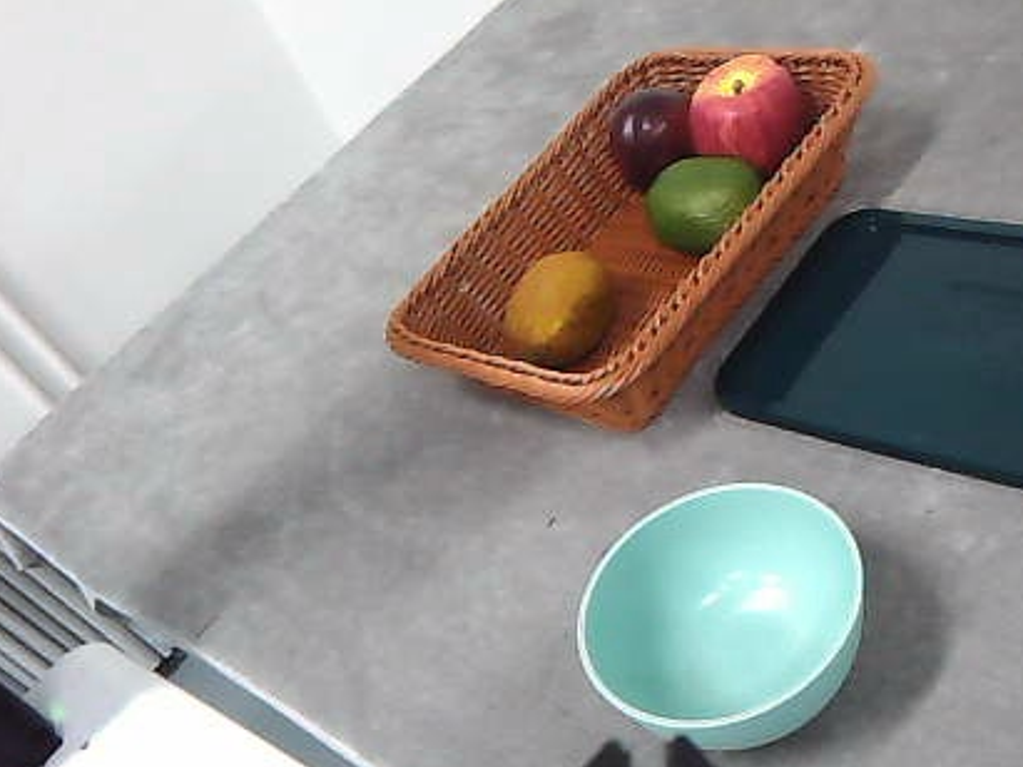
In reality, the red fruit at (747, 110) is 7 centimeters wide.
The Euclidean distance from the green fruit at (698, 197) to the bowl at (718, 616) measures 26 centimeters.
